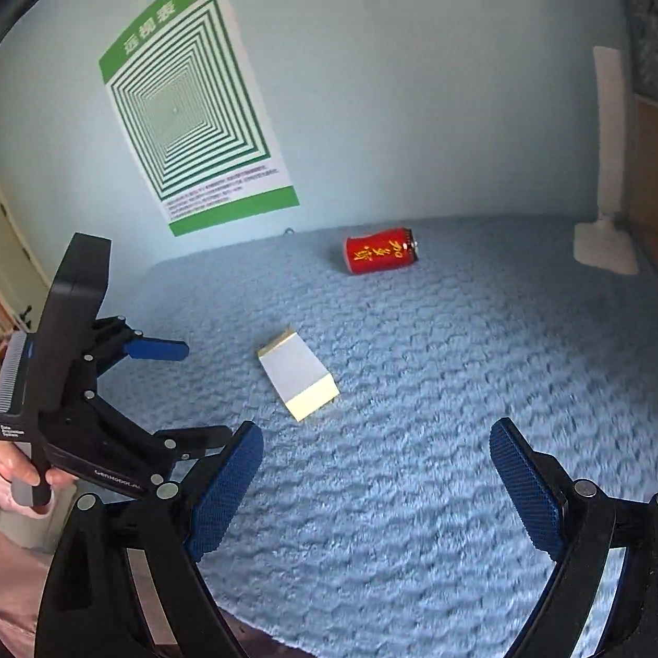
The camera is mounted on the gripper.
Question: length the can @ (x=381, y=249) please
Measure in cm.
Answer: 11.2 cm end to end.

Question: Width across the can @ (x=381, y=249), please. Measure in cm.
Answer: Looks like 5.9 cm.

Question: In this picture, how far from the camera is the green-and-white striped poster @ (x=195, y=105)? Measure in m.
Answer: 0.494 m.

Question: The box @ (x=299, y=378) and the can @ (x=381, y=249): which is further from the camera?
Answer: The can is further.

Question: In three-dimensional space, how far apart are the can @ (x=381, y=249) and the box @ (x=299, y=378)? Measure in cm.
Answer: About 23.7 cm, straight-line.

